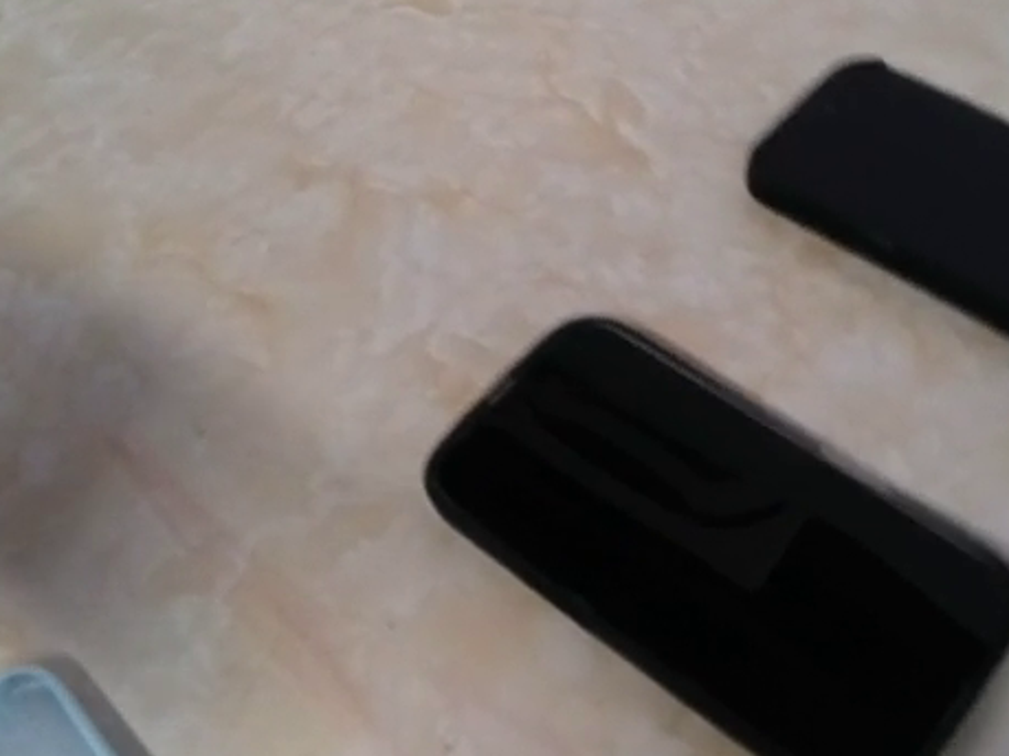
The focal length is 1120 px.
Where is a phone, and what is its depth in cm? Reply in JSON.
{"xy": [810, 607], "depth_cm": 26.6}
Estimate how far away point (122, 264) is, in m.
0.37
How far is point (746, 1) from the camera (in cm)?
42.5
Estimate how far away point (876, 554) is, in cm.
27.1
